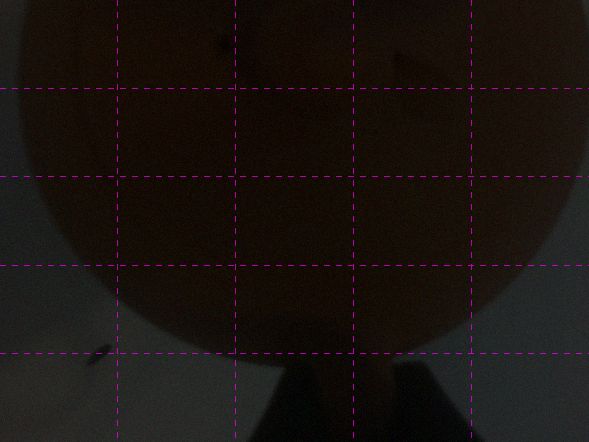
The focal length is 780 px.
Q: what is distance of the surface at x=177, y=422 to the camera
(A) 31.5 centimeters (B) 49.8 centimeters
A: A
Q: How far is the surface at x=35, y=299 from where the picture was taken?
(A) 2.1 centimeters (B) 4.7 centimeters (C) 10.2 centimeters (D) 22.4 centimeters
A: D
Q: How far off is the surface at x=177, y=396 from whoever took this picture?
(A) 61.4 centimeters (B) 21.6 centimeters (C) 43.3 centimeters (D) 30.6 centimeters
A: D
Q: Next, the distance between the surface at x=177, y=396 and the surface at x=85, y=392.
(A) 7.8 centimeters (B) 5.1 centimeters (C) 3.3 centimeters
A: B
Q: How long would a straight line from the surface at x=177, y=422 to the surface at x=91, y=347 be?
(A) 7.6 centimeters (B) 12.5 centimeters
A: A
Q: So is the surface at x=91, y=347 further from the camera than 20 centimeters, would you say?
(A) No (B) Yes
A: B
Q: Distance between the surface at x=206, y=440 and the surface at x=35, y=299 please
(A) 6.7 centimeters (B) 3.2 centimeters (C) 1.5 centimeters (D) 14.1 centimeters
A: D
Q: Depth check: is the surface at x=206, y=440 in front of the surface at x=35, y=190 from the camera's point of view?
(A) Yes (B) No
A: B
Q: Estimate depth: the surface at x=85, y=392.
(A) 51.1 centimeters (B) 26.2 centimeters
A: B
